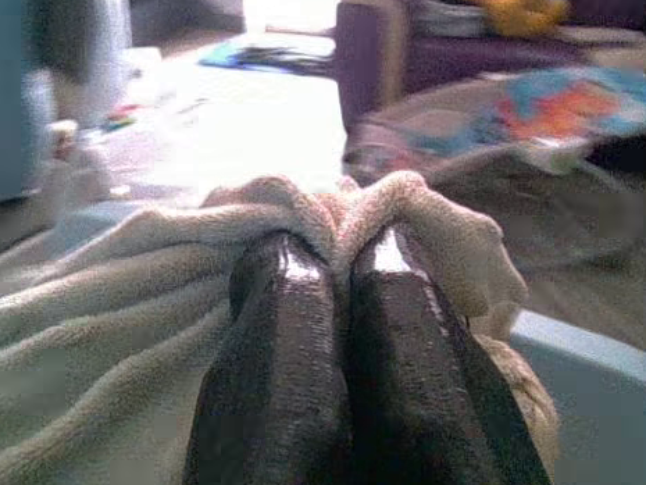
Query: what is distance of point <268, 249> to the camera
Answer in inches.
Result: 3.5 in.
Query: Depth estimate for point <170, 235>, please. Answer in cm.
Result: 10.6 cm.
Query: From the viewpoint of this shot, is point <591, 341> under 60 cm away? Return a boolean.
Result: True
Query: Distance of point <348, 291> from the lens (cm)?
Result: 8.2 cm.
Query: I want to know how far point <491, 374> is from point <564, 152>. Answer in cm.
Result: 115.5 cm.
